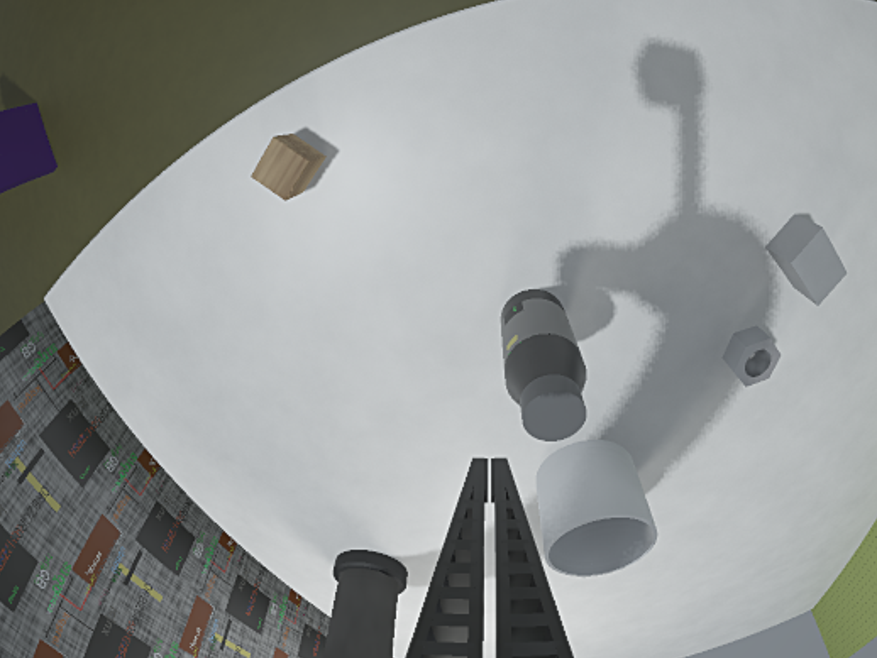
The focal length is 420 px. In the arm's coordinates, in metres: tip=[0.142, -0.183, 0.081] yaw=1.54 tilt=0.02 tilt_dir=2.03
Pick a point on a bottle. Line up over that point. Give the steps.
Bottle: pixel (542, 366)
Spot straight below the gripper: (486, 292)
Offset right in the picture ~ 0.025 m
Offset up in the picture ~ -0.003 m
Picture right, in the arm's axes = (cos(yaw), sin(yaw)) = (cos(1.54), sin(1.54)) = (0.031, 1.000)
Picture up, in the arm's axes = (-sin(yaw), cos(yaw)) = (-1.000, 0.031)
Move = offset right * picture right + offset up * picture up = 0.025 * (0.031, 1.000) + (-0.003) * (-1.000, 0.031) = (0.004, 0.025) m
New position = tip + move = (0.142, -0.183) + (0.004, 0.025) = (0.146, -0.158) m
Distance to move = sqrt(0.004**2 + 0.025**2) = 0.025 m
Lined up before the move (within 0.02 m)? 0.025 >= 0.02, so no
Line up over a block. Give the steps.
Block: pixel (806, 257)
Spot straight below the gripper: (486, 292)
Offset right in the picture ~ 0.205 m
Offset up in the picture ~ 0.051 m
Picture right, in the arm's axes = (cos(yaw), sin(yaw)) = (cos(1.54), sin(1.54)) = (0.031, 1.000)
Picture up, in the arm's axes = (-sin(yaw), cos(yaw)) = (-1.000, 0.031)
Move = offset right * picture right + offset up * picture up = 0.205 * (0.031, 1.000) + 0.051 * (-1.000, 0.031) = (-0.045, 0.207) m
New position = tip + move = (0.142, -0.183) + (-0.045, 0.207) = (0.097, 0.024) m
Distance to move = sqrt((-0.045)**2 + 0.207**2) = 0.212 m
Lined up before the move (within 0.02 m)? 0.212 >= 0.02, so no
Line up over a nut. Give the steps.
Nut: pixel (757, 362)
Spot straight below the gripper: (486, 292)
Offset right in the picture ~ 0.211 m
Offset up in the picture ~ -0.045 m
Picture right, in the arm's axes = (cos(yaw), sin(yaw)) = (cos(1.54), sin(1.54)) = (0.031, 1.000)
Picture up, in the arm's axes = (-sin(yaw), cos(yaw)) = (-1.000, 0.031)
Move = offset right * picture right + offset up * picture up = 0.211 * (0.031, 1.000) + (-0.045) * (-1.000, 0.031) = (0.052, 0.210) m
New position = tip + move = (0.142, -0.183) + (0.052, 0.210) = (0.194, 0.027) m
Distance to move = sqrt(0.052**2 + 0.210**2) = 0.216 m
Lined up before the move (within 0.02 m)? 0.216 >= 0.02, so no
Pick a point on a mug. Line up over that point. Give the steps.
Mug: pixel (588, 496)
Spot straight below the gripper: (486, 292)
Offset right in the picture ~ 0.073 m
Offset up in the picture ~ -0.130 m
Picture right, in the arm's axes = (cos(yaw), sin(yaw)) = (cos(1.54), sin(1.54)) = (0.031, 1.000)
Picture up, in the arm's axes = (-sin(yaw), cos(yaw)) = (-1.000, 0.031)
Move = offset right * picture right + offset up * picture up = 0.073 * (0.031, 1.000) + (-0.130) * (-1.000, 0.031) = (0.132, 0.069) m
New position = tip + move = (0.142, -0.183) + (0.132, 0.069) = (0.274, -0.114) m
Distance to move = sqrt(0.132**2 + 0.069**2) = 0.149 m
Lined up before the move (within 0.02 m)? 0.149 >= 0.02, so no
